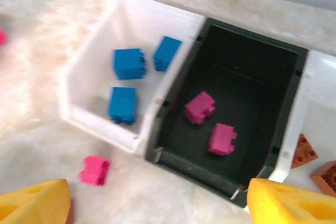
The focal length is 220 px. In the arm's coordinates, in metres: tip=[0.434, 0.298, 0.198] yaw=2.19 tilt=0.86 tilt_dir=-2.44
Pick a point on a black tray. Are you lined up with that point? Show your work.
Black tray: at (247, 71)
Going straight down, the gripper lands at: (171, 197)
Error right in the picture: about 0.106 m
Error up in the picture: about 0.156 m
Picture right, in the arm's axes = (cos(yaw), sin(yaw)) = (cos(2.19), sin(2.19)) = (-0.580, 0.814)
Picture up, in the arm's axes = (-sin(yaw), cos(yaw)) = (-0.814, -0.580)
Move = error right * picture right + error up * picture up = 0.106 * (-0.580, 0.814) + 0.156 * (-0.814, -0.580) = (-0.188, -0.004) m
New position = tip + move = (0.434, 0.298) + (-0.188, -0.004) = (0.246, 0.294) m
Distance to move = sqrt((-0.188)^2 + (-0.004)^2) = 0.188 m
Lined up (within 0.02 m)? 0.188 >= 0.02, so no
